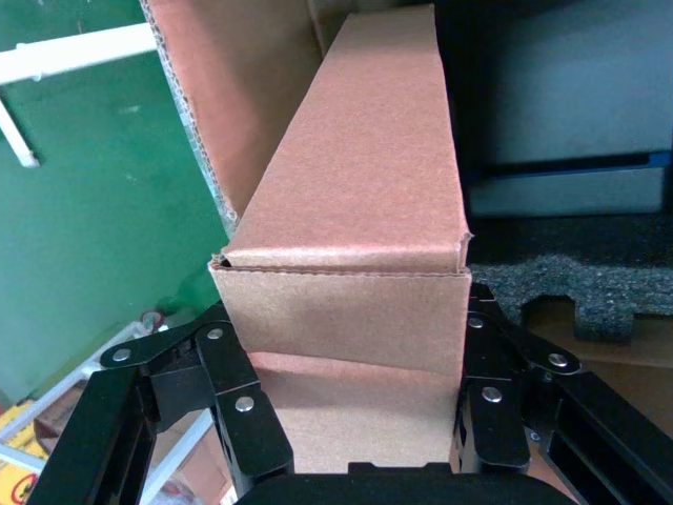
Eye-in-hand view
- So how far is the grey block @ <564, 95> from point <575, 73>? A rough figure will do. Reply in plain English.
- Roughly 2 cm in a straight line.
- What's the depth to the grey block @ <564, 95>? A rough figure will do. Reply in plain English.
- Approximately 41 cm.
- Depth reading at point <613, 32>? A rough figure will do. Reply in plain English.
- About 38 cm.
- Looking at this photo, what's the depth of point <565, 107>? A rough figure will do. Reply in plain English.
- It's 42 cm away.
